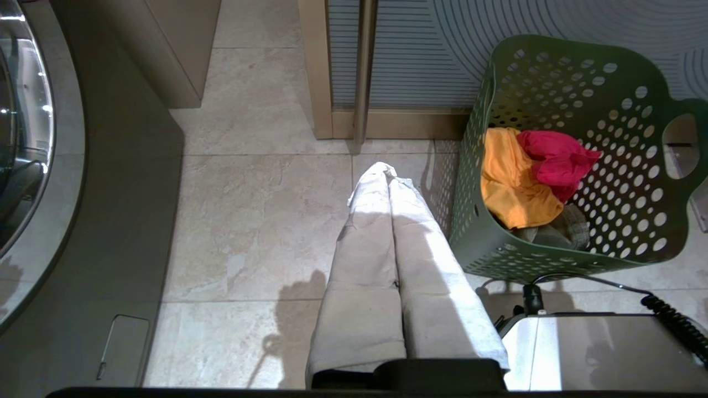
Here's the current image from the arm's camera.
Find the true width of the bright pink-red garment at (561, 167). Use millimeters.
144 millimeters.
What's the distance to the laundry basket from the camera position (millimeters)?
656 millimeters.
